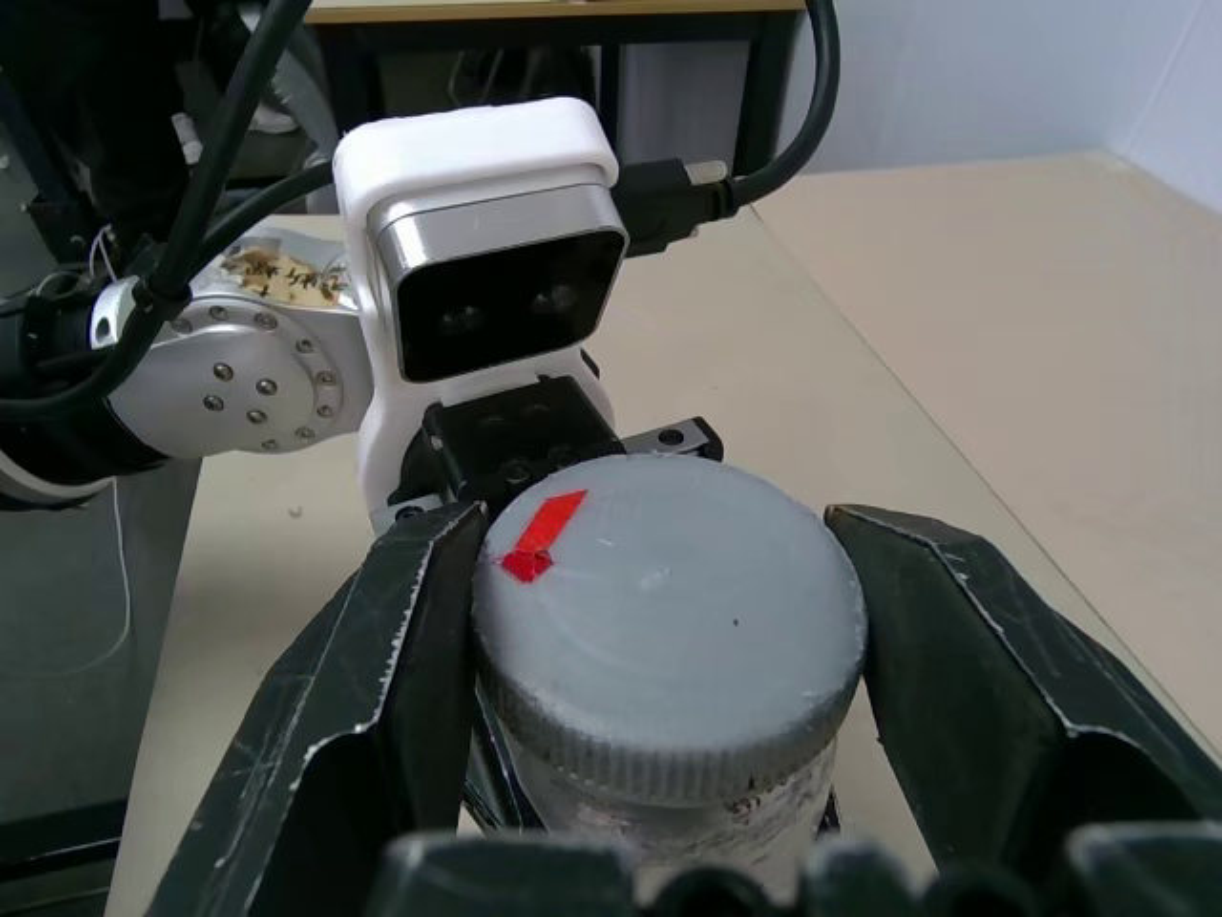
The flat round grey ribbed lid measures 44 mm across.
